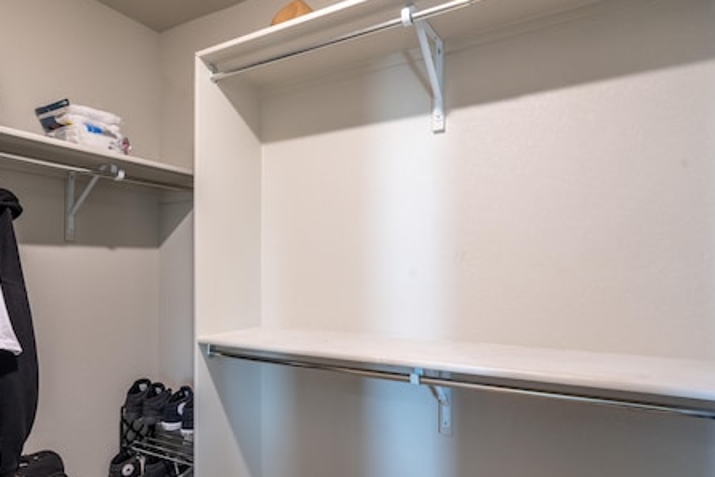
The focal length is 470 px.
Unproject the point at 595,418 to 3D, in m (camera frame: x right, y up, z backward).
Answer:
(0.66, -0.51, -1.39)

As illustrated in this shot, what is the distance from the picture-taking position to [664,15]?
54.2 inches

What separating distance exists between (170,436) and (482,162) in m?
1.64

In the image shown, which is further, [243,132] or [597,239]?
[243,132]

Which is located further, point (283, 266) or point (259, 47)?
point (283, 266)

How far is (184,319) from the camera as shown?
206 cm

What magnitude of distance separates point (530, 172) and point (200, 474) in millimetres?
1464

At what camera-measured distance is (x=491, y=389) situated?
1227 millimetres

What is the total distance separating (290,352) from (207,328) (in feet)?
1.26

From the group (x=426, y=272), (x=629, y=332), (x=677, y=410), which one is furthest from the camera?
(x=426, y=272)

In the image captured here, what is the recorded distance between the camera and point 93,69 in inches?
76.2

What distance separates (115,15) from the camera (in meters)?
2.04

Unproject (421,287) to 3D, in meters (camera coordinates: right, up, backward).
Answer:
(0.21, -0.17, -1.62)

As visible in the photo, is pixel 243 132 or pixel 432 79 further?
pixel 243 132

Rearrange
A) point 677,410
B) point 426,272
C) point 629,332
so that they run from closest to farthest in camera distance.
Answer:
point 677,410
point 629,332
point 426,272

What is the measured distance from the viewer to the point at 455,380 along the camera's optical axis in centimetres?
137

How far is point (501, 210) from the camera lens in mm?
1526

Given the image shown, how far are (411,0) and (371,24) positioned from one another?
17 cm

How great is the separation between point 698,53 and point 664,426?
966 millimetres

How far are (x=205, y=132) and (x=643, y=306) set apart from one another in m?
1.45

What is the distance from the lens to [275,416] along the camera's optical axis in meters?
1.84

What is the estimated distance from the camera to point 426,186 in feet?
5.34

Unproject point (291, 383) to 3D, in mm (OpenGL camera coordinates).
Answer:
(-265, -575, -1808)
